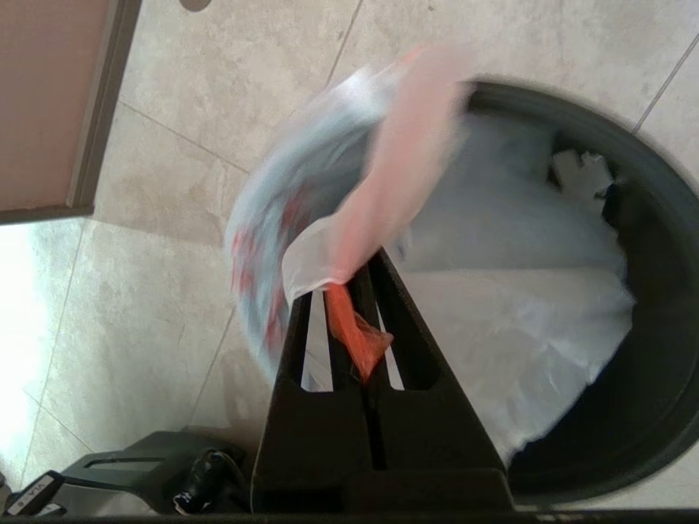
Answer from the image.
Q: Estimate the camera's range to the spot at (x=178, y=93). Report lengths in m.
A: 0.632 m
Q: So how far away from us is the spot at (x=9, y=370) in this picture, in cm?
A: 87.2 cm
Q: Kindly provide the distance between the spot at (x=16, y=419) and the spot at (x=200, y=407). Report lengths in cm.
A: 48.3 cm
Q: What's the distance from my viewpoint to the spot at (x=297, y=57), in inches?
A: 22.3 in
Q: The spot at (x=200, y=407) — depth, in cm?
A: 71.5 cm
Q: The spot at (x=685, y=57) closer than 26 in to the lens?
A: yes
